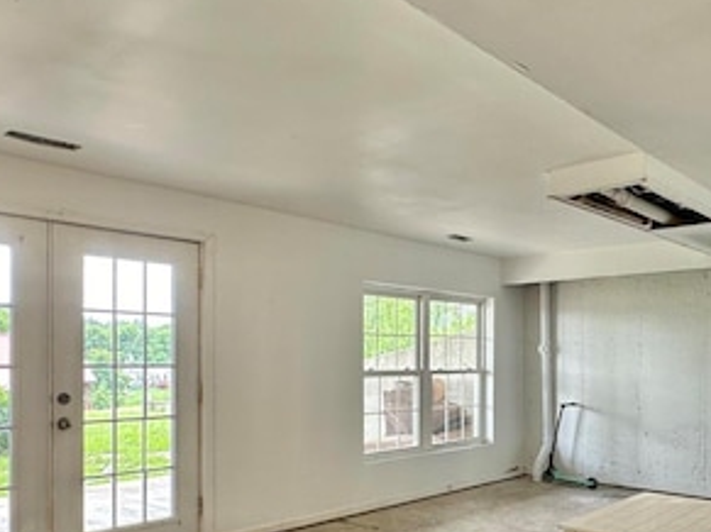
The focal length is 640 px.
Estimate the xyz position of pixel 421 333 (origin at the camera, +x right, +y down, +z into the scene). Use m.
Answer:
(0.65, 0.67, 5.97)

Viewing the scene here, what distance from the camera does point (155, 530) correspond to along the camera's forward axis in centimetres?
407

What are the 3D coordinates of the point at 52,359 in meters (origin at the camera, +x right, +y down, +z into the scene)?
(-1.69, 0.58, 3.84)

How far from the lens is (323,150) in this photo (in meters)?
3.42

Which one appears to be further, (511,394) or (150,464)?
(511,394)

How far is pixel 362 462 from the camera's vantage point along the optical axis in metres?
5.19

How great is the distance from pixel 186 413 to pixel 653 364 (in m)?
4.25

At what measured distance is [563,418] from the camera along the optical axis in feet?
20.9

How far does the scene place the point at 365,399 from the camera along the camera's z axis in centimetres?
538

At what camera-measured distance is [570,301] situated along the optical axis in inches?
257

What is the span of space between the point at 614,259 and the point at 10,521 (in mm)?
5013

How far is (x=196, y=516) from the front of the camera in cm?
424

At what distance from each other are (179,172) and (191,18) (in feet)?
6.07

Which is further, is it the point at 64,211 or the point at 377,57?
the point at 64,211

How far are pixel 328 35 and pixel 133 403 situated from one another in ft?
9.20

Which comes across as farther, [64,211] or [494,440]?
[494,440]

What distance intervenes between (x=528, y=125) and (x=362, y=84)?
2.64 ft

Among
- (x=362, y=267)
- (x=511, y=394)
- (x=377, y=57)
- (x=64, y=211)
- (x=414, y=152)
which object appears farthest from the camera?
(x=511, y=394)

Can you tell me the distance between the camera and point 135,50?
2.45 metres

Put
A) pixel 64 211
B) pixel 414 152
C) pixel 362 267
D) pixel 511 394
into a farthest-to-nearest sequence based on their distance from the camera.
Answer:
pixel 511 394
pixel 362 267
pixel 64 211
pixel 414 152

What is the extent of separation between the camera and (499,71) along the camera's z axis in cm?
240

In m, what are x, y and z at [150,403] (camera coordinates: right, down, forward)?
(-1.29, 0.92, 4.19)

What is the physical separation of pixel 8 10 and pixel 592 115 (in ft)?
6.36
